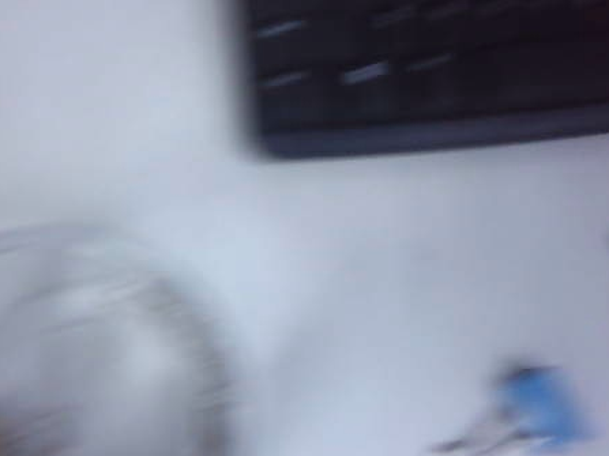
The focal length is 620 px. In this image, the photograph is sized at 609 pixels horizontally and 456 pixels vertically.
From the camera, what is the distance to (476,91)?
21.5 centimetres

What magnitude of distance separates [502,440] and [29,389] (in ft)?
0.504

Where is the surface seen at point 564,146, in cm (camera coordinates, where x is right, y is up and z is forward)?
(9.8, 3.1, 23.7)

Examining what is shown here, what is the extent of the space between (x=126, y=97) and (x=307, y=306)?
102mm

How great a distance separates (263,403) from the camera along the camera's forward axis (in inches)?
7.93

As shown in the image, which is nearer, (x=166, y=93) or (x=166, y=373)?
(x=166, y=373)

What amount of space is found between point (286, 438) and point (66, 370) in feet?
0.245

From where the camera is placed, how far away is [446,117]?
0.701 ft

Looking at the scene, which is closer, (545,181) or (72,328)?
(72,328)

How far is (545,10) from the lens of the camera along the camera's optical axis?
0.725ft

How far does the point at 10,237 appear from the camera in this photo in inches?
8.22

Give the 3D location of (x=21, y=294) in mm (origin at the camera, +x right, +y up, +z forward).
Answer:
(-94, -22, 203)

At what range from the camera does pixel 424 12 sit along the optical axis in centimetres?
21.7

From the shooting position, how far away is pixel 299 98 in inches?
8.26

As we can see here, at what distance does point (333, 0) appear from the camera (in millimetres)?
216

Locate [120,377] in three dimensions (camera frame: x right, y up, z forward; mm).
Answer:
(-60, -49, 199)

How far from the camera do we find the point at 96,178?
21.7 centimetres

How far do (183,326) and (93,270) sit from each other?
1.42 inches

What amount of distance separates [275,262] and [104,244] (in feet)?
0.195

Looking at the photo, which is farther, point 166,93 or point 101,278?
point 166,93

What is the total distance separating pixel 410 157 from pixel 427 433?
0.098 metres
